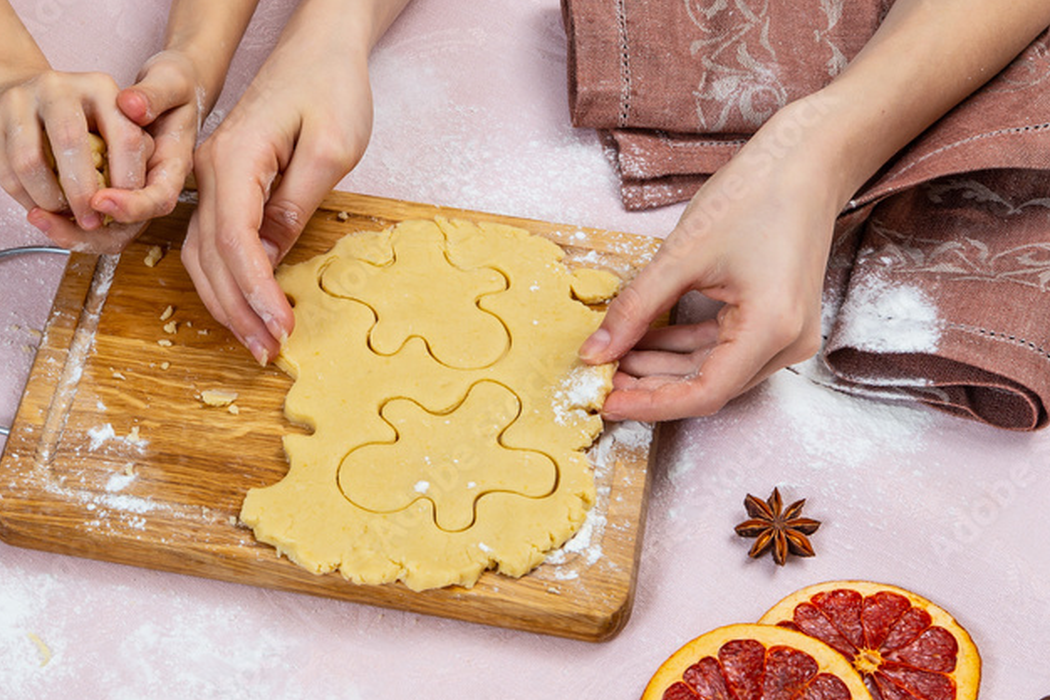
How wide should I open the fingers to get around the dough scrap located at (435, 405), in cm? Edge to edge, the dough scrap located at (435, 405) spans 16.6 cm.
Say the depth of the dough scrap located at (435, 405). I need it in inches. Looking through the camera, the dough scrap located at (435, 405) is about 32.1 in away.
